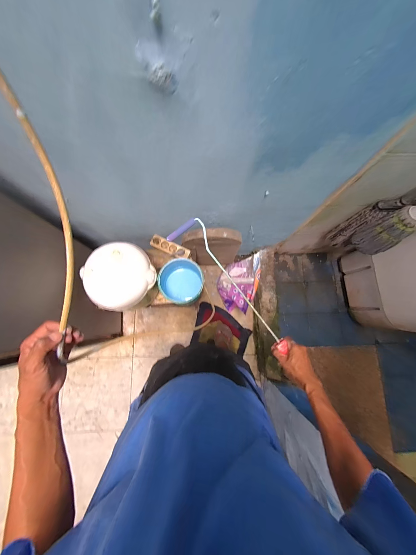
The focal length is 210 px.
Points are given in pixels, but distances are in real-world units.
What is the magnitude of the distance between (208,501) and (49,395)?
269 mm

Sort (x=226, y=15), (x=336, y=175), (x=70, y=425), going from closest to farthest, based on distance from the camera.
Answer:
(x=226, y=15) → (x=336, y=175) → (x=70, y=425)

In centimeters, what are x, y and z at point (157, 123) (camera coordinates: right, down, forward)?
(-10.5, -32.5, 43.3)

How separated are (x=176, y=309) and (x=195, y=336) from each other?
211mm

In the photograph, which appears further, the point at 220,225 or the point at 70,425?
the point at 70,425

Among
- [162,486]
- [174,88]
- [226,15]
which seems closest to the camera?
[162,486]

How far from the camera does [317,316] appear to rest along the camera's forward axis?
1.323m

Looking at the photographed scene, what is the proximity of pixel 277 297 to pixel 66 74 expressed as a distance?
1277 millimetres

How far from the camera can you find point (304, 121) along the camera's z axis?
43.4 centimetres

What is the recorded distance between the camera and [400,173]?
0.633 m

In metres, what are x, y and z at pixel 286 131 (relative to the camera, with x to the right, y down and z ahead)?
(0.176, -0.326, 0.458)

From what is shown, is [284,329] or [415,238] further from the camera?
[284,329]

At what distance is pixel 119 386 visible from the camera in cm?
126.0

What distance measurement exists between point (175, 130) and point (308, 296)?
1.225m

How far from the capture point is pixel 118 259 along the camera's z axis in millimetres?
786

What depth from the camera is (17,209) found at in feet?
1.921

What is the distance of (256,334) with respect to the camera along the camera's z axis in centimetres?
132.5

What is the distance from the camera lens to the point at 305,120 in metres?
0.433

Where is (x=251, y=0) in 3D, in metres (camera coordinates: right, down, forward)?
(0.058, -0.374, 0.278)

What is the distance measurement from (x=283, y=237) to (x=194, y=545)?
109.4 centimetres

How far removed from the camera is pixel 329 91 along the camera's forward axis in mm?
380

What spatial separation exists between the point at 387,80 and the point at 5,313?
1043 mm
